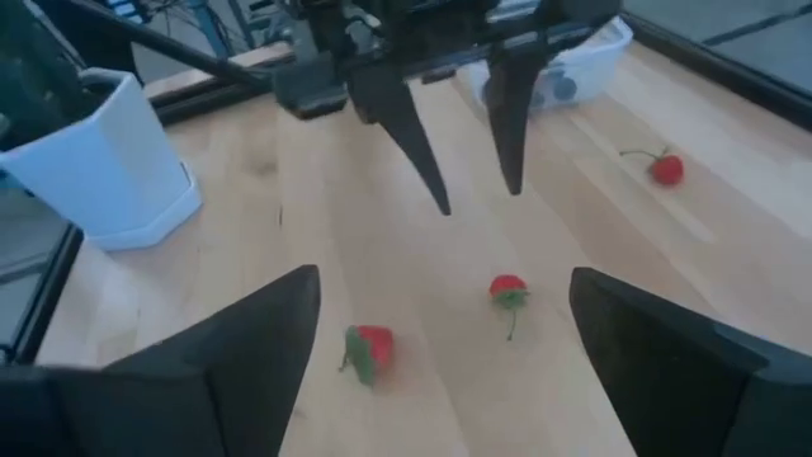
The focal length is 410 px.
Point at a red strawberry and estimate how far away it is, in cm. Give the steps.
Pixel: (368, 338)
Endpoints: (363, 382), (371, 325)
Size in pixels = sqrt((371 - 363)^2 + (382 - 325)^2) = 58 px
Physical size ≈ 3.8 cm
Depth = focal length * physical size / size in pixels = 410 * 3.8 / 58 = 26.9 cm
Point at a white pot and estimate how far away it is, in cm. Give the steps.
Pixel: (103, 170)
Endpoints: (71, 126), (172, 229)
Size in pixels = sqrt((172 - 71)^2 + (229 - 126)^2) = 144 px
Physical size ≈ 13.7 cm
Depth = focal length * physical size / size in pixels = 410 * 13.7 / 144 = 39.0 cm
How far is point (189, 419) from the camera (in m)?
0.06
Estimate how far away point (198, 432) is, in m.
0.06
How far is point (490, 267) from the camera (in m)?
0.33
